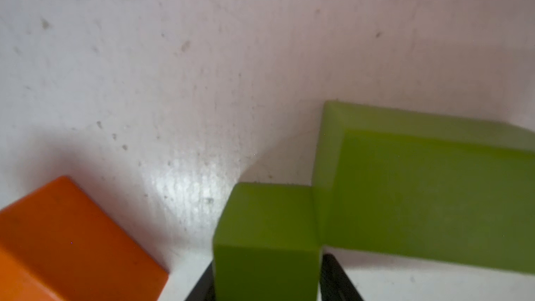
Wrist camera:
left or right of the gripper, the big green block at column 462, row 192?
right

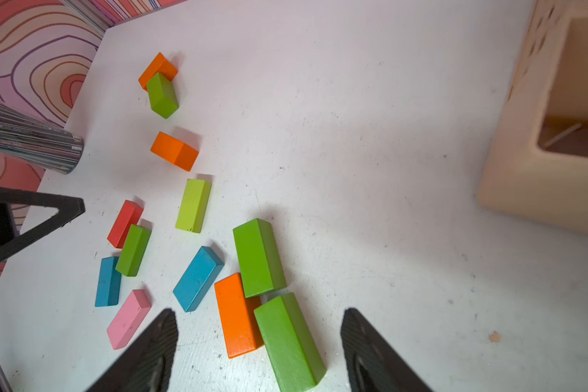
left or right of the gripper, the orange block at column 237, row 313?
left

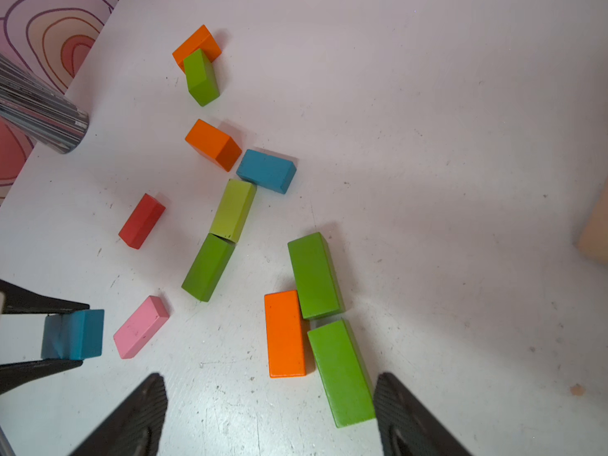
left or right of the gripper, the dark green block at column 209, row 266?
left

